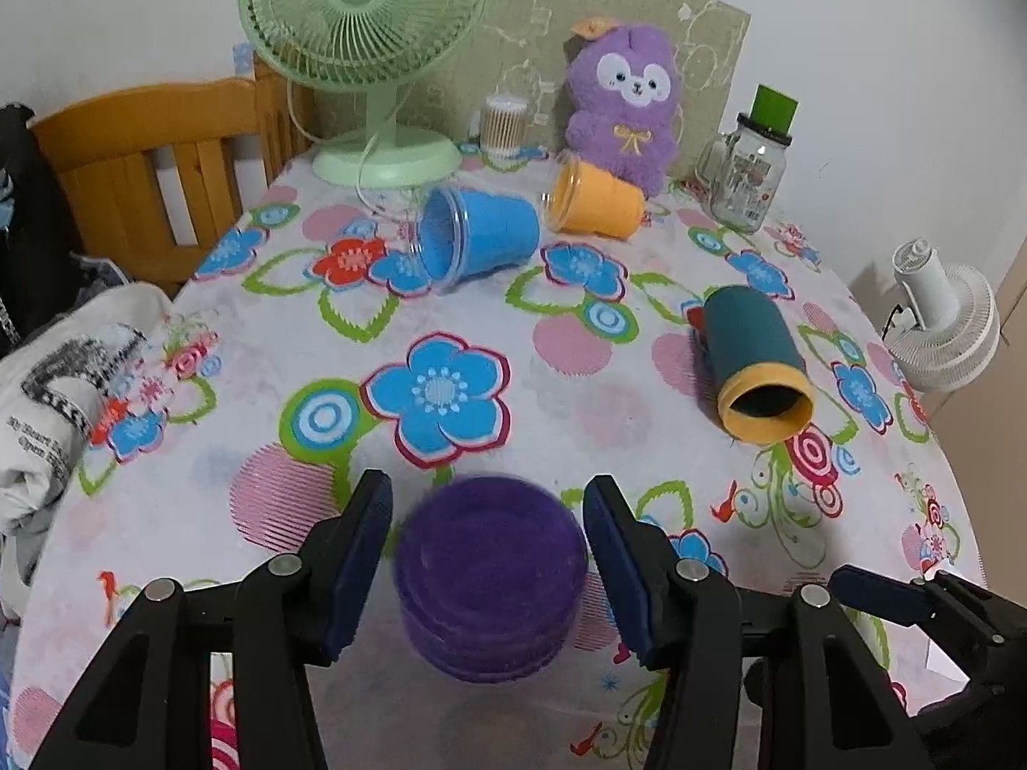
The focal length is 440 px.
Using a camera frame where z increases straight out from the lens, is the z value of the purple plush toy smaller than that of the blue cup at pixel <469, 232>? Answer in JSON.
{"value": "no"}
To slide the green fan away from the orange cup at pixel <589, 199>, which way should I push it, right or left, from the camera's view? Answer in JSON.
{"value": "left"}
If only the right half of the picture were blacked out, would the green fan be mostly blacked out too? Answer in JSON.
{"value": "no"}
To make the purple plush toy as far from the camera as the green fan, which way would the purple plush toy need to move, away from the camera or toward the camera? Answer in JSON.
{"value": "toward the camera"}
